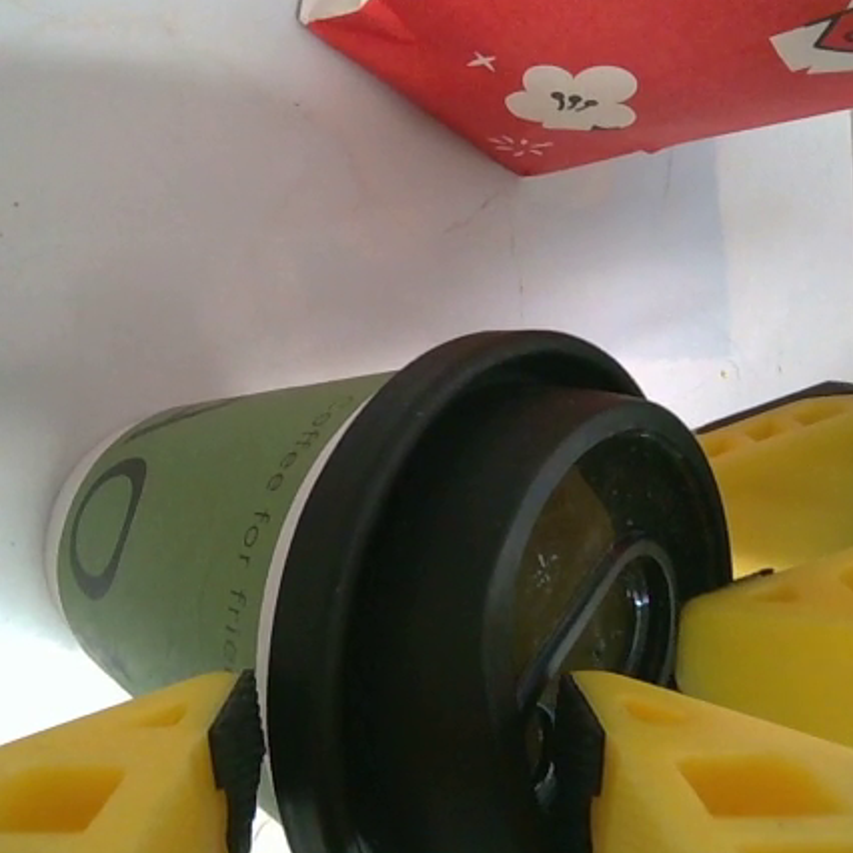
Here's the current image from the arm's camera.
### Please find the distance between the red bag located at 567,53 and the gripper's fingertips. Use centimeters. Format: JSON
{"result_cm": 16.8}

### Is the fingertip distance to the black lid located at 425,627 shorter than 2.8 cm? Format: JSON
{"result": true}

